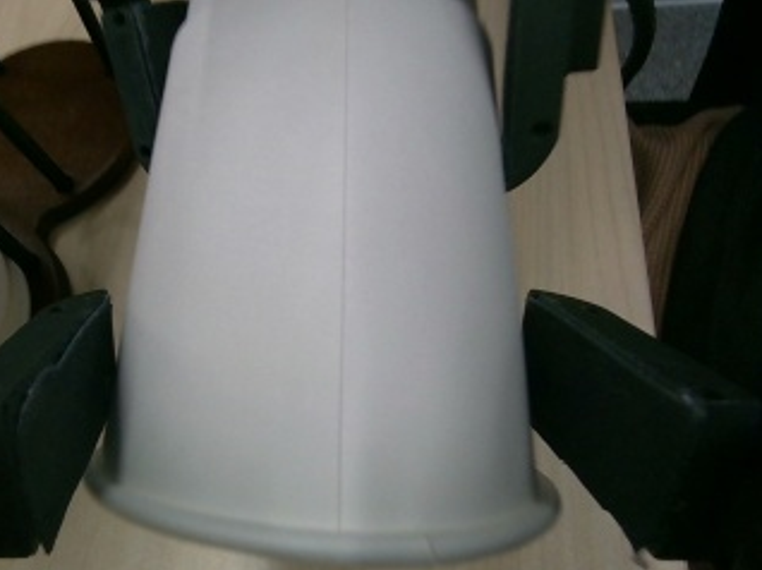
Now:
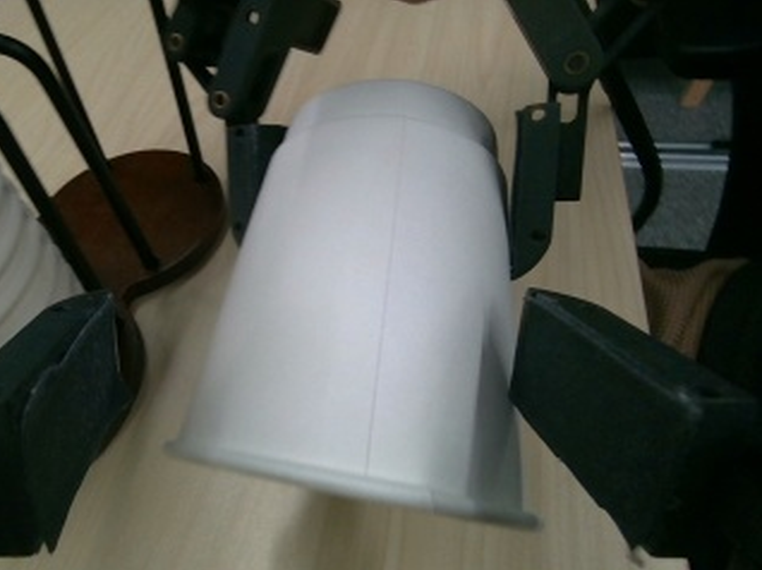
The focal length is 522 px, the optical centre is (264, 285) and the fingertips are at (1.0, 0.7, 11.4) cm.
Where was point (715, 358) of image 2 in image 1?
[704, 220]
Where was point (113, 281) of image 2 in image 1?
[22, 210]
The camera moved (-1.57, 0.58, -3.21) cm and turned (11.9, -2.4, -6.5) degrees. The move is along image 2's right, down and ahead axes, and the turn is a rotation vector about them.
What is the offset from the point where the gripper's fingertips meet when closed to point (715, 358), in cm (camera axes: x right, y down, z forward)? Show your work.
In image 1: (704, 220)
Lens distortion: small
Without the rotation = (704, 220) rotated by (-11.9, 2.4, 6.5) degrees = (744, 382)
Shift in x = 744 − 715 = 29 px
Pixels from centre = 744 − 264 = 480 px
Depth = (focal length × move right − pixels from centre × move ahead) ÷ shift = (522 × (-1.57) − 480 × (-3.21)) ÷ 29 = (-819.54 − (-1540.8)) ÷ 29 = 721.26 ÷ 29 = 24.9 cm
Right of the camera ≈ 21.8 cm
Down from the camera ≈ 3.5 cm
Offset = (right, down, depth) − fingertips = (21.8, 3.5, 24.9) − (1.0, 0.7, 11.4) = (20.8, 2.8, 13.5) cm
Between the fingers? no
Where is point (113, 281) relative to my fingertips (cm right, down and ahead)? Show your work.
In image 1: (22, 210)
Lens distortion: small
Without the rotation = (22, 210) rotated by (-11.9, 2.4, 6.5) degrees = (55, 294)
Shift in x = 55 − 113 = -58 px
Pixels from centre = 55 − 264 = -209 px
Depth = (focal length × move right − pixels from centre × move ahead) ÷ shift = (522 × (-1.57) − (-209) × (-3.21)) ÷ (-58) = (-819.54 − 670.89) ÷ (-58) = -1490.43 ÷ (-58) = 25.7 cm
Right of the camera = (x − centre x) × depth ÷ focal length = (113 − 264) × 25.7 ÷ 522 = -7.4 cm
Down from the camera = (y − centre y) × depth ÷ focal length = (281 − 285) × 25.7 ÷ 522 = -0.2 cm
Offset = (right, down, depth) − fingertips = (-7.4, -0.2, 25.7) − (1.0, 0.7, 11.4) = (-8.4, -0.9, 14.3) cm
Between the fingers? no
